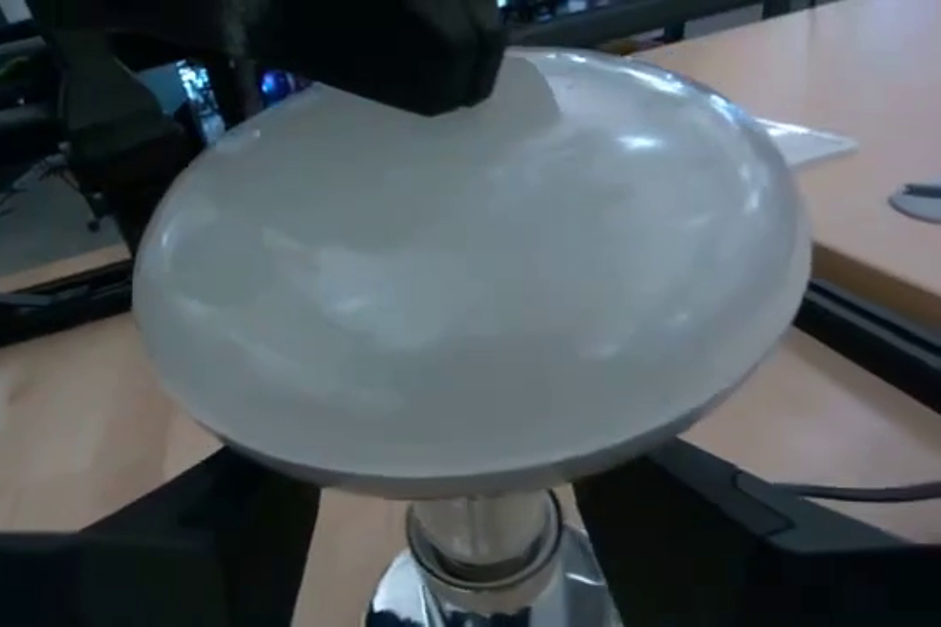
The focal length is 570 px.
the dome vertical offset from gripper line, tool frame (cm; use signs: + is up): 3.8
